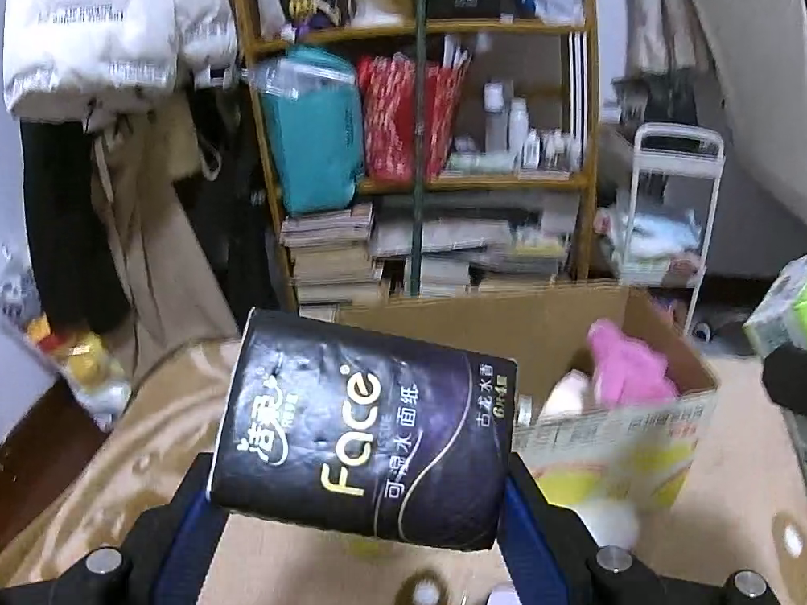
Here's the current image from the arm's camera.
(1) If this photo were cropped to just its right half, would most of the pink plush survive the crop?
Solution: yes
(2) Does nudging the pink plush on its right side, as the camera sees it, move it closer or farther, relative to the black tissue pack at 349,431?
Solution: closer
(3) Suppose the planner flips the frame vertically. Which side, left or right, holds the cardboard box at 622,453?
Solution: right
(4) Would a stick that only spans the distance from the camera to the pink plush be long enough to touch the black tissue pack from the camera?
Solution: yes
